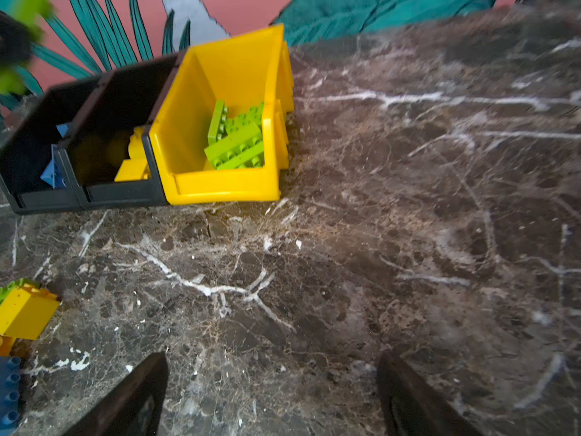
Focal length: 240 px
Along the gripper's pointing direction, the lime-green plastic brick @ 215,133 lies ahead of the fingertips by 0.235 m.
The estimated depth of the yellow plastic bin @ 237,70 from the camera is 0.301 m.
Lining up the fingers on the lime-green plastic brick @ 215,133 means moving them 0.059 m to the left and 0.049 m up.
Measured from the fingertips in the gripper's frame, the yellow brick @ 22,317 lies 0.244 m to the left, 0.096 m down and 0.119 m forward.
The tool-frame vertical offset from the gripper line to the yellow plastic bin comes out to 0.113 m up.
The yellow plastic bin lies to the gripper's left.
